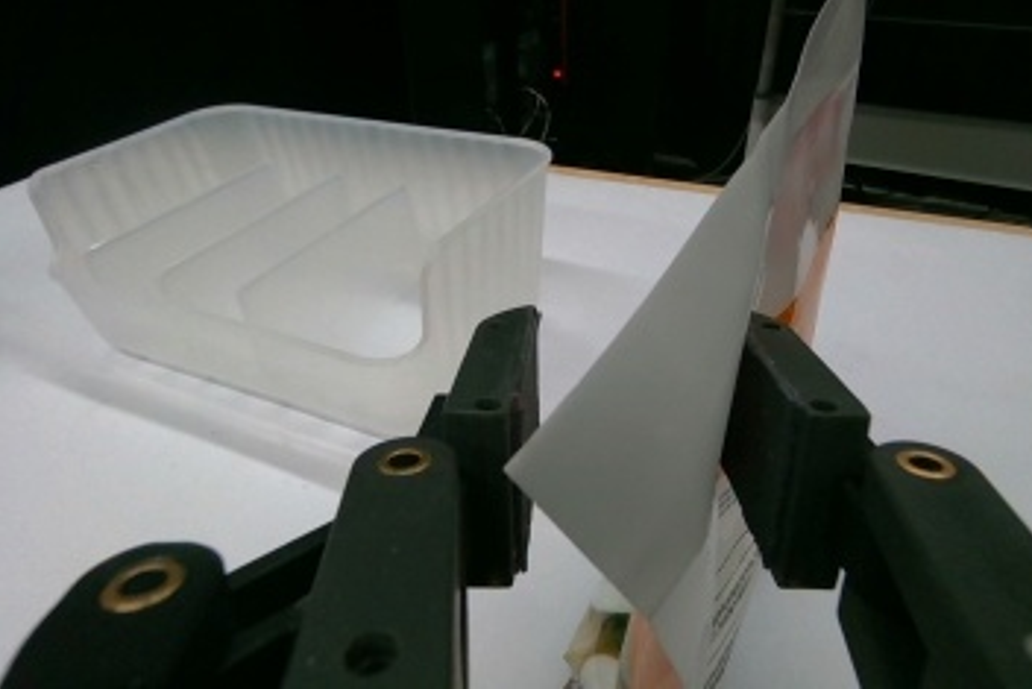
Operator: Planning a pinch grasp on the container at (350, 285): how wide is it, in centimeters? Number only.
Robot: 24.6
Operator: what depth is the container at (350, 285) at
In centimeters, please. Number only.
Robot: 34.0
